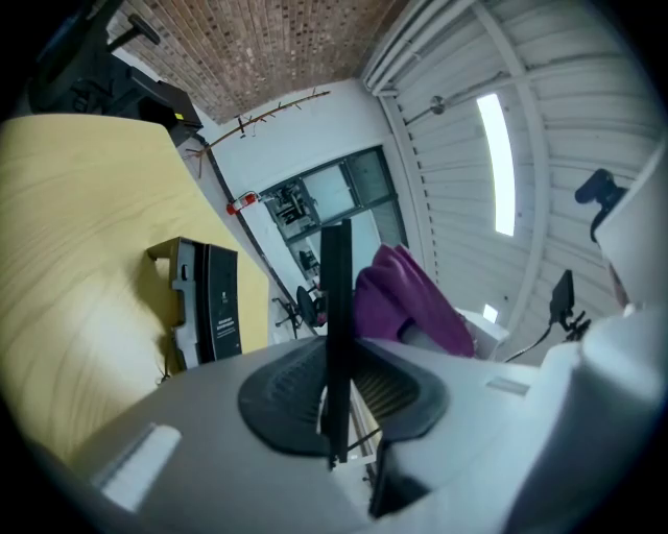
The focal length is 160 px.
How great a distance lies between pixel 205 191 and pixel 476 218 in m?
3.286

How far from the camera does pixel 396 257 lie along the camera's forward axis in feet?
0.397

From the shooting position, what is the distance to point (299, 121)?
5.617 feet

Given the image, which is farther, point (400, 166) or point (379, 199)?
point (379, 199)

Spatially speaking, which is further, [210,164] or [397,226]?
[397,226]

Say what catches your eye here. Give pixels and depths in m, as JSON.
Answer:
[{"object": "thin dark handset", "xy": [337, 312], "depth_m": 0.096}]

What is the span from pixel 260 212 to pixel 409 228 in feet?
8.585

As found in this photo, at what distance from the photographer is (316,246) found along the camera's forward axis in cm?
269.7

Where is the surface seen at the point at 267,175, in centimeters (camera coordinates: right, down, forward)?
(-93.5, -121.1, 192.9)

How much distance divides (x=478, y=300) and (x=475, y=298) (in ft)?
0.229

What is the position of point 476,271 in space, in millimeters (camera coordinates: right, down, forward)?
(2108, 136, 1883)

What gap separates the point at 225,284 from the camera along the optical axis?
219 mm

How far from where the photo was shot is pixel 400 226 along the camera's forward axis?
2.943 meters

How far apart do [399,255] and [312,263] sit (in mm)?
2704

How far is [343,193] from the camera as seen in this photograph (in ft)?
8.226

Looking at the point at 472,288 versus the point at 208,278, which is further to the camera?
the point at 472,288

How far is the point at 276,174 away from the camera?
6.412ft

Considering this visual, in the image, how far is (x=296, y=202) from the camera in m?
2.386
